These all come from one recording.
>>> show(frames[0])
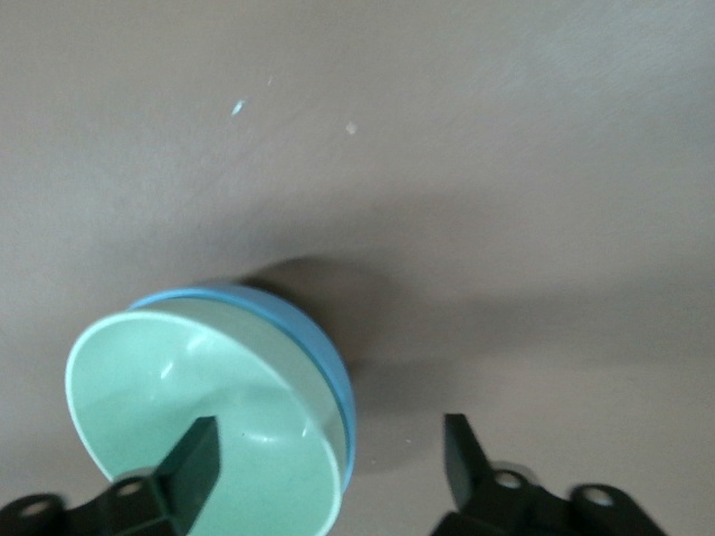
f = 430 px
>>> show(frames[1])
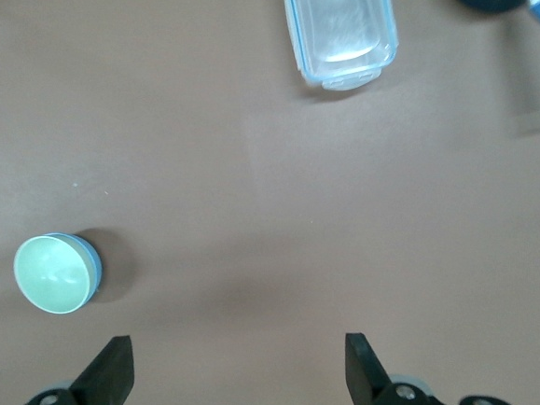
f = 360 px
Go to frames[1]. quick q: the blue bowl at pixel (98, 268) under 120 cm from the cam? yep
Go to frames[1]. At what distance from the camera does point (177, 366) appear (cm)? 64.6
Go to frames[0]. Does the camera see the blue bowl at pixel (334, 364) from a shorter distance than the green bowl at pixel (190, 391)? yep
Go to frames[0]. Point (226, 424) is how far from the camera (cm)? 24.9
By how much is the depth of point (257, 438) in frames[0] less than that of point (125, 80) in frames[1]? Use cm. 36.1
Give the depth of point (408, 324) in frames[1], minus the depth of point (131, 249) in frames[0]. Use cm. 34.8
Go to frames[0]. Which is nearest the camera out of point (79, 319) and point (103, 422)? point (103, 422)
